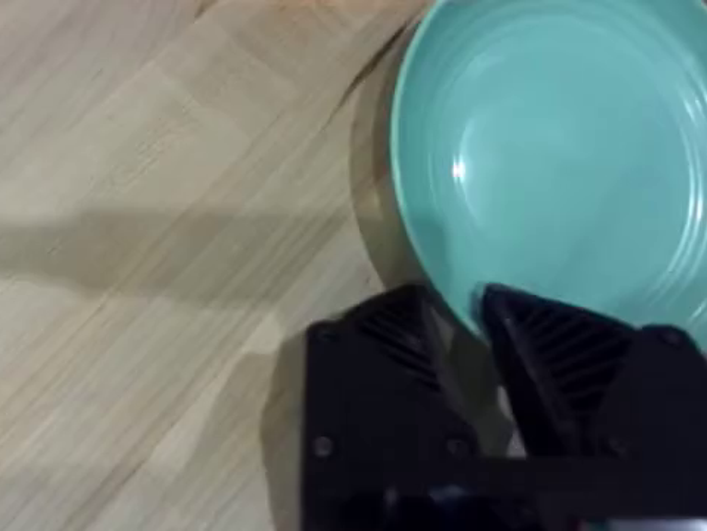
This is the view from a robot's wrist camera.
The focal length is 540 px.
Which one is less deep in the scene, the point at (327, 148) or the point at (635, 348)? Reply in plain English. The point at (635, 348) is closest.
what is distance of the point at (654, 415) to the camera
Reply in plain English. Roughly 128 millimetres.
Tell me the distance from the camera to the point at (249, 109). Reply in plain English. Maybe 201 millimetres.
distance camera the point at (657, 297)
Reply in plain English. It's about 216 millimetres away.
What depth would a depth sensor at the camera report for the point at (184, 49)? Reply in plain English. About 197 millimetres from the camera.
